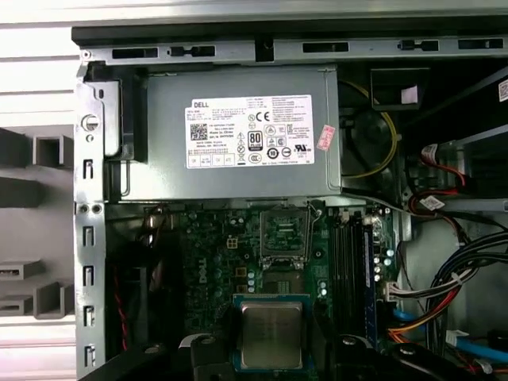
Between the cpu at (271, 329) and the power supply at (239, 131), the nearer to the camera turns out to be the cpu.
The width across the power supply at (239, 131) works out to 10.7 centimeters.
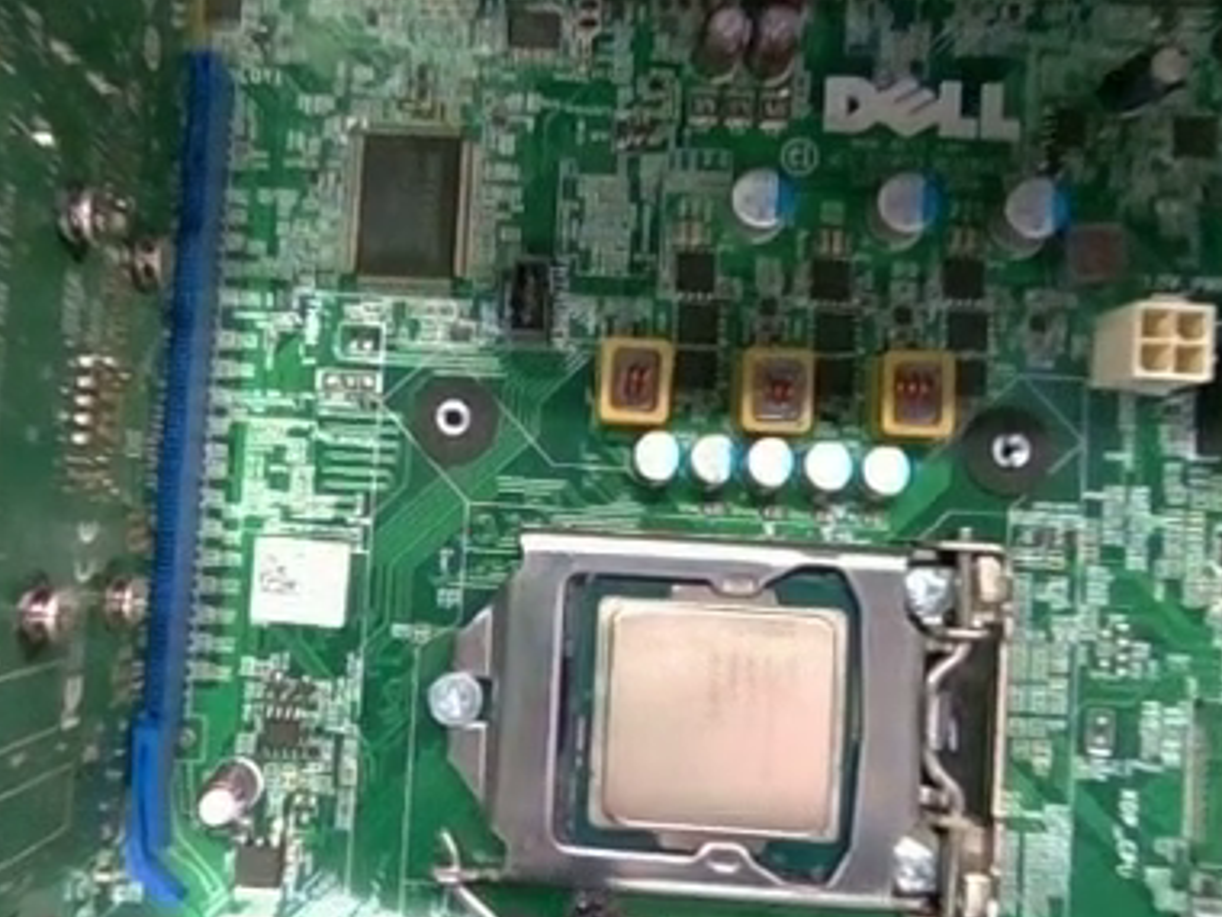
The width across the cpu at (728, 725) works out to 3.2 centimeters.
